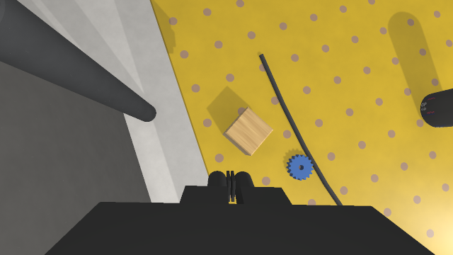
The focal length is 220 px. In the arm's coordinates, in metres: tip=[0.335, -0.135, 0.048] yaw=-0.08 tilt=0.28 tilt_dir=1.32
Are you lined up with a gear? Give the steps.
Gear: at (304, 168)
Going straight down, the gripper lands at: (218, 164)
Offset right in the image ~ 0.117 m
Offset up in the image ~ -0.002 m
Image right, in the arm's axes = (cos(yaw), sin(yaw)) = (cos(-0.08), sin(-0.08)) = (0.997, -0.080)
Image up, in the arm's axes = (-sin(yaw), cos(yaw)) = (0.080, 0.997)
Move = offset right * image right + offset up * image up = 0.117 * (0.997, -0.080) + (-0.002) * (0.080, 0.997) = (0.116, -0.011) m
Goal = tip + move = (0.335, -0.135) + (0.116, -0.011) = (0.451, -0.146) m
Distance to move = sqrt(0.116**2 + (-0.011)**2) = 0.117 m
Lined up (within 0.02 m)? 0.117 >= 0.02, so no
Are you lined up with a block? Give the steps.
Block: at (248, 132)
Going straight down, the gripper lands at: (218, 164)
Offset right in the image ~ 0.032 m
Offset up in the image ~ 0.042 m
Image right, in the arm's axes = (cos(yaw), sin(yaw)) = (cos(-0.08), sin(-0.08)) = (0.997, -0.080)
Image up, in the arm's axes = (-sin(yaw), cos(yaw)) = (0.080, 0.997)
Move = offset right * image right + offset up * image up = 0.032 * (0.997, -0.080) + 0.042 * (0.080, 0.997) = (0.035, 0.039) m
Goal = tip + move = (0.335, -0.135) + (0.035, 0.039) = (0.370, -0.096) m
Distance to move = sqrt(0.035**2 + 0.039**2) = 0.052 m
Lined up (within 0.02 m)? 0.052 >= 0.02, so no
